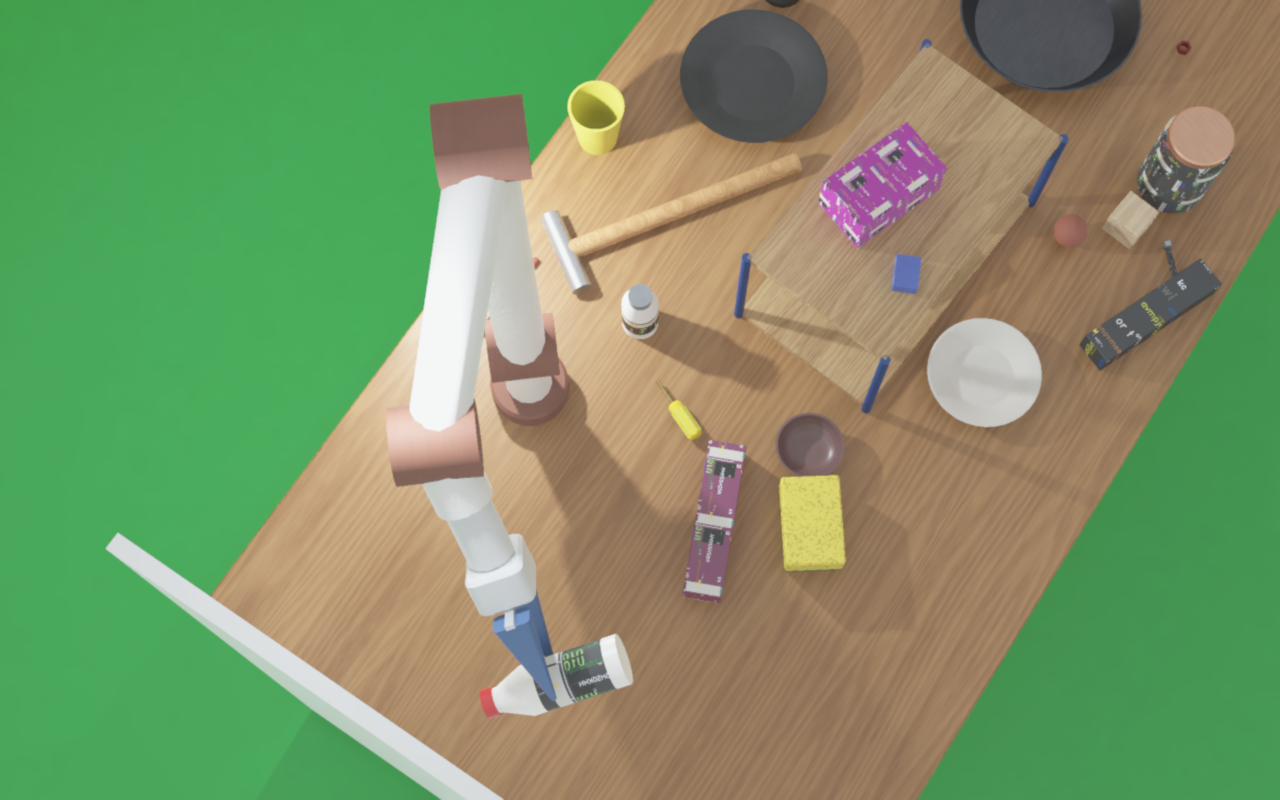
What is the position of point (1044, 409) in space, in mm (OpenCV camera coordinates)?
(507, 12, 2308)

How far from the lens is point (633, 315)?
226.8 centimetres

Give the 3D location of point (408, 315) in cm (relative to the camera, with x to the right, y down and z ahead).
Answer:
(-41.3, -15.1, 328.2)

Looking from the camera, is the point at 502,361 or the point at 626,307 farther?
the point at 626,307

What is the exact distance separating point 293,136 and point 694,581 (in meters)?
1.543

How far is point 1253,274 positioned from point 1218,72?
0.942m

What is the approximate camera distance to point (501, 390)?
2280 millimetres

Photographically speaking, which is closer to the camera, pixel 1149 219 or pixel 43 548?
pixel 1149 219

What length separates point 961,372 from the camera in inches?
91.28

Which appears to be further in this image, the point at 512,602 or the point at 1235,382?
the point at 1235,382

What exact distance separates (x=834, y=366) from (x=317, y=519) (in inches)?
26.42

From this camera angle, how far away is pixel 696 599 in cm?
223.6

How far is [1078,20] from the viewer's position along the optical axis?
246.4 centimetres

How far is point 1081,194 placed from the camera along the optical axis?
239.4cm

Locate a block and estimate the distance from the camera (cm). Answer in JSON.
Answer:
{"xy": [906, 274], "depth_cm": 213.6}

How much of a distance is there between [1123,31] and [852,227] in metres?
0.579

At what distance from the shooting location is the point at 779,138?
2.392 metres

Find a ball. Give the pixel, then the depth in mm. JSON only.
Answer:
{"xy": [1071, 230], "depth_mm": 2335}

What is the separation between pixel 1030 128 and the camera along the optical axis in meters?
2.208
